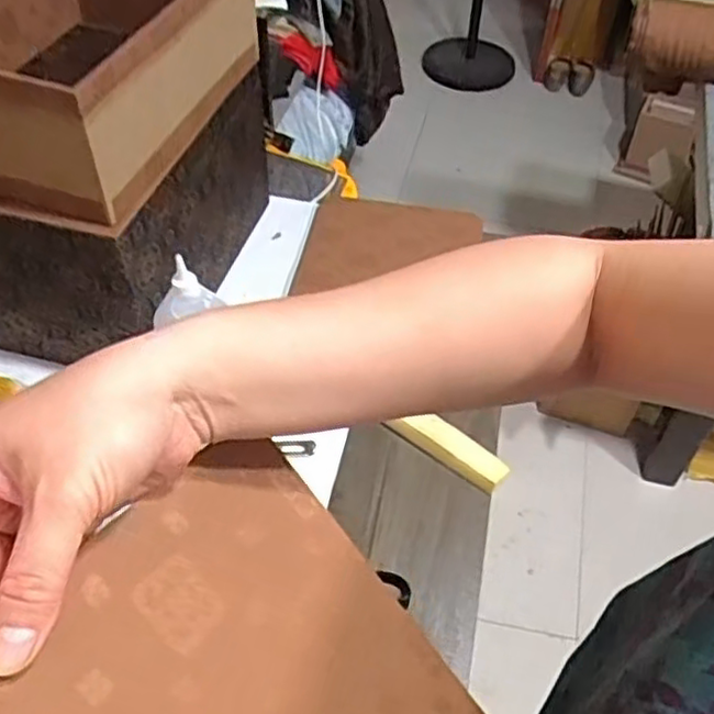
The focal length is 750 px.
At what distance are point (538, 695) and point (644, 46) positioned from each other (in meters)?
1.239

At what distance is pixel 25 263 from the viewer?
2.561 ft

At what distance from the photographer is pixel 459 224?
107.7cm

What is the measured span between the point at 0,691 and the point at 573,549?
139.7 centimetres

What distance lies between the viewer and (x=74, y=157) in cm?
67.6

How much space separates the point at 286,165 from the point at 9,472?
120.6cm

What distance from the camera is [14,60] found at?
86.0cm

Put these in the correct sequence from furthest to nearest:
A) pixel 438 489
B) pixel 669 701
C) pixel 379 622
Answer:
pixel 438 489 > pixel 379 622 > pixel 669 701

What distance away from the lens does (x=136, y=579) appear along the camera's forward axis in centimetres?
30.9

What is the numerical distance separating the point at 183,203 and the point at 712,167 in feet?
2.923

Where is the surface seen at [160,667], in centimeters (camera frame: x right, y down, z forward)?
(-7.6, 12.2, 30.0)

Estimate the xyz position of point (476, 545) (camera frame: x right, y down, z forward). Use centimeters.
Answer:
(12.5, 19.5, 76.3)

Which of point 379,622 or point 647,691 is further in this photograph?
point 379,622

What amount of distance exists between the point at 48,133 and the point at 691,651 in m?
0.642

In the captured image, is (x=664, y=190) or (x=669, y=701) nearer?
(x=669, y=701)

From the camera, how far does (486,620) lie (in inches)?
55.87

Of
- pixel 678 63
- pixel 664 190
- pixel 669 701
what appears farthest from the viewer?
pixel 664 190

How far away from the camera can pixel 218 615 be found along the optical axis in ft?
1.060

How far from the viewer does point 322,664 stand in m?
0.343

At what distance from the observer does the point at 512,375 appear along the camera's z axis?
0.359m

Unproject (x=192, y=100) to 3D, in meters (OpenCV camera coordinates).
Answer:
(-0.170, -0.271, 0.807)

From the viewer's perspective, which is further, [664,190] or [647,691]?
[664,190]

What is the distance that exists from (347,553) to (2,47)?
73.1 cm
